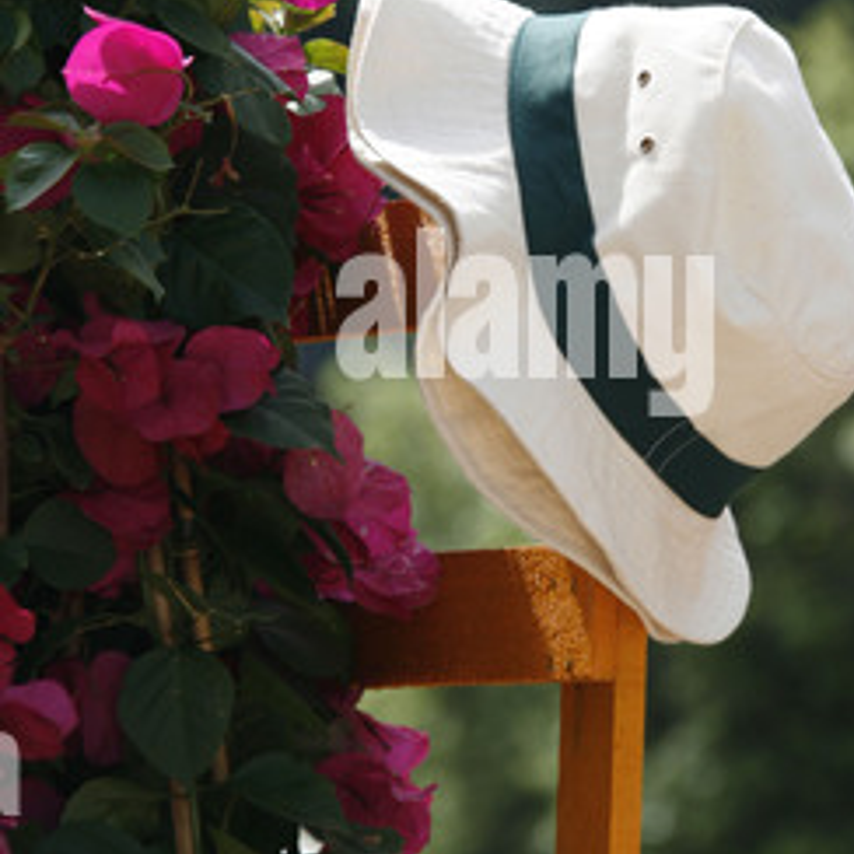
From the camera, how far is the orange wooden chair? -> 194 centimetres.
Please tell me the depth of the hat crown as seen from the camera. -> 190 centimetres.
Can you estimate how long the hat crown is? -> 18 centimetres.
Looking at this photo, what's the depth of the pink flower near (162, 393)? -> 188 centimetres.
